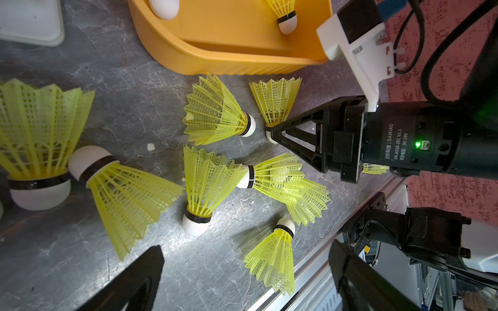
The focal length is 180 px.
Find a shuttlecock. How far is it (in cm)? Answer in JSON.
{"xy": [132, 195], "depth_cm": 12.2}
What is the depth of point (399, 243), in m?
0.321
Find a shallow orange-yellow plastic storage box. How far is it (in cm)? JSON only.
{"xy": [222, 37], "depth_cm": 21.1}
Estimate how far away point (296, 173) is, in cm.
20.5
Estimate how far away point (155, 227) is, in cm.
16.9
